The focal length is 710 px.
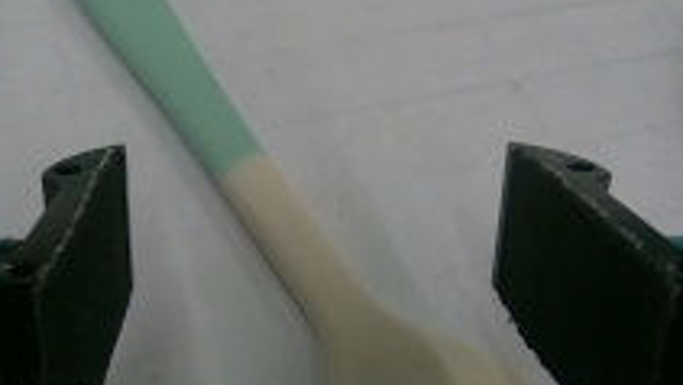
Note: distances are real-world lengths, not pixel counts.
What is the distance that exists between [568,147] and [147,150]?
0.09 meters

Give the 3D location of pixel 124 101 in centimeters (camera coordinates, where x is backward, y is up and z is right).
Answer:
(-13.7, 1.8, -4.4)

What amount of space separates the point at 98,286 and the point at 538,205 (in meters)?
0.06

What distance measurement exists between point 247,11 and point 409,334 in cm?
8.3

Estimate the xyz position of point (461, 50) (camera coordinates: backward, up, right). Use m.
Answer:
(-0.166, 0.033, 0.027)

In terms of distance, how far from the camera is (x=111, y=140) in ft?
0.43

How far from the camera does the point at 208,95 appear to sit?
5.42 inches

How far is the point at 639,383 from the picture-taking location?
0.08 metres

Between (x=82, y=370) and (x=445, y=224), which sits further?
(x=445, y=224)

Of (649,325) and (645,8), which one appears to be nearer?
(649,325)

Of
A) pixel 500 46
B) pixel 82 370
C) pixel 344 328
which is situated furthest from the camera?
pixel 500 46

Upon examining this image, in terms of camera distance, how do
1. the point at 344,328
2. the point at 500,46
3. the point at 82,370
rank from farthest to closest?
the point at 500,46 > the point at 344,328 > the point at 82,370

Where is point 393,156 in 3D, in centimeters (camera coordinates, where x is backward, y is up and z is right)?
(-14.4, 0.7, 1.0)

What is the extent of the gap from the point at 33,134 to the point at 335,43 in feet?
0.23

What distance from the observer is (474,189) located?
0.14m

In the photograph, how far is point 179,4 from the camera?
0.16 metres

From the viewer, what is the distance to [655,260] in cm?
7.4

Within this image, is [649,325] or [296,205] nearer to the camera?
[649,325]

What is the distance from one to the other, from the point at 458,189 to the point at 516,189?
0.04m

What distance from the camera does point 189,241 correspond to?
0.12 m

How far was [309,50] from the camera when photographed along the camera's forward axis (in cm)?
15.6

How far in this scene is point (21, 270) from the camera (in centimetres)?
6.3

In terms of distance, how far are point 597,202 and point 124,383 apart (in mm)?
72
